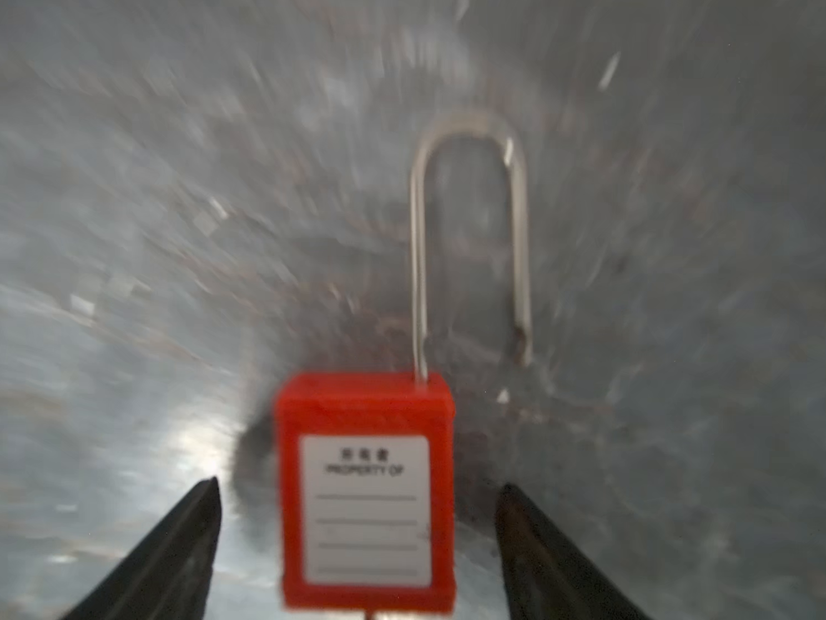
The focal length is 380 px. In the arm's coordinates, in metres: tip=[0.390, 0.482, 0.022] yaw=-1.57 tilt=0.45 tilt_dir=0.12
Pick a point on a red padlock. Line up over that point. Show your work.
Red padlock: pixel (366, 565)
Where the gripper would land: (353, 501)
Error right in the picture ≈ 0.004 m
Error up in the picture ≈ -0.008 m
Picture right, in the arm's axes = (cos(yaw), sin(yaw)) = (cos(-1.57), sin(-1.57)) = (0.001, -1.000)
Picture up, in the arm's axes = (-sin(yaw), cos(yaw)) = (1.000, 0.001)
Move = error right * picture right + error up * picture up = 0.004 * (0.001, -1.000) + (-0.008) * (1.000, 0.001) = (-0.008, -0.004) m
Target = tip + move = (0.390, 0.482) + (-0.008, -0.004) = (0.382, 0.478) m
Distance to move = sqrt((-0.008)^2 + (-0.004)^2) = 0.009 m
Already lined up (within 0.02 m)? 0.009 < 0.02, so yes
